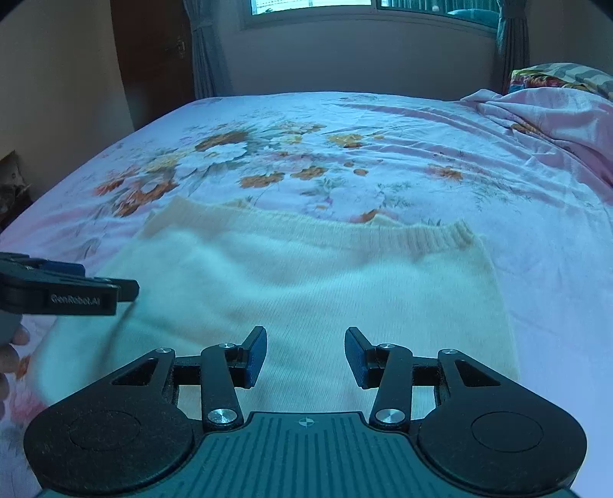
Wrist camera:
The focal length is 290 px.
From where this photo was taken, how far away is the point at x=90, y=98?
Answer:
Approx. 161.0 centimetres.
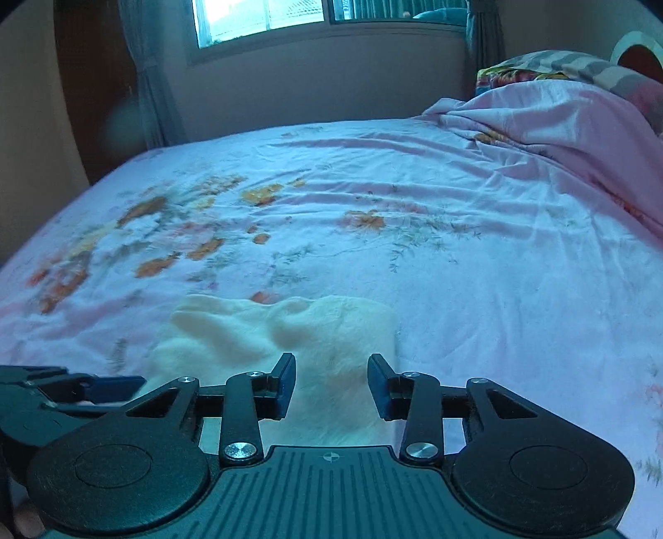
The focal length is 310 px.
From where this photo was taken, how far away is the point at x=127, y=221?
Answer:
Approx. 50.0 centimetres.
